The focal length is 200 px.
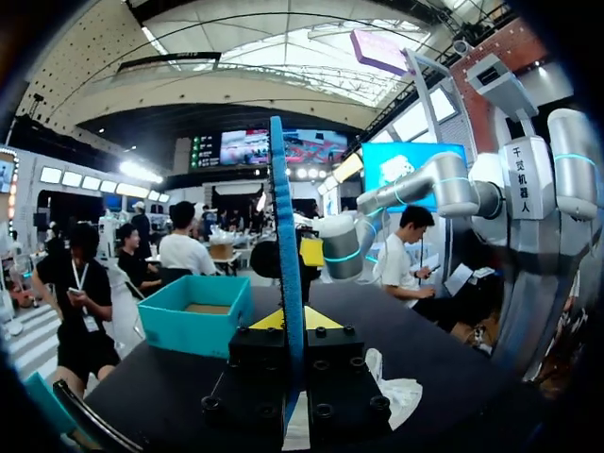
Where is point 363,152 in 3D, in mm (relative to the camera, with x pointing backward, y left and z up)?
(-1635, -574, 708)

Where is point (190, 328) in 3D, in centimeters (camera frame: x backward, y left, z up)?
(-41.8, 28.6, -25.4)

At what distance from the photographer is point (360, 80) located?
3.898m

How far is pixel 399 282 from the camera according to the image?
1.175 meters

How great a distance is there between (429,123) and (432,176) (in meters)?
1.829

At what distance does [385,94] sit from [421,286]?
5.193 metres

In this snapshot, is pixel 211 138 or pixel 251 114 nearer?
pixel 251 114

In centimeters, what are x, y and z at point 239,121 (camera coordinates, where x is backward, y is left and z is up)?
(-535.5, 189.3, 342.6)

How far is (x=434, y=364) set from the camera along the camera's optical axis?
332 millimetres

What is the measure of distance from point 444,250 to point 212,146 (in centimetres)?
682.4

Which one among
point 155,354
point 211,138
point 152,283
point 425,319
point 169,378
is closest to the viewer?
point 169,378

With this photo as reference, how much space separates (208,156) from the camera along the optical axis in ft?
19.308

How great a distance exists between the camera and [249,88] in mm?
4341

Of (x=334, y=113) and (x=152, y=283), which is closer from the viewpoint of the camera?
(x=152, y=283)

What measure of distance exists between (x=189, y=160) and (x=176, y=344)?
272.86 inches

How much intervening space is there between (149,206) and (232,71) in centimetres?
539.8

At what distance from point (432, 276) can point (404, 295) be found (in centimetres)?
77.6

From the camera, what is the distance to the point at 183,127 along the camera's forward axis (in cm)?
517.2

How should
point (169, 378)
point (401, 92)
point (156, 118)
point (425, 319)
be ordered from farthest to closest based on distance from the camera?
1. point (156, 118)
2. point (401, 92)
3. point (425, 319)
4. point (169, 378)

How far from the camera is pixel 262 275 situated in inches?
12.98

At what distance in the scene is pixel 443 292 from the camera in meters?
1.143

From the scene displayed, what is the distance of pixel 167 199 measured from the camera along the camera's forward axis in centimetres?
607.8

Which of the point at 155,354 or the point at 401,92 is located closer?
the point at 155,354
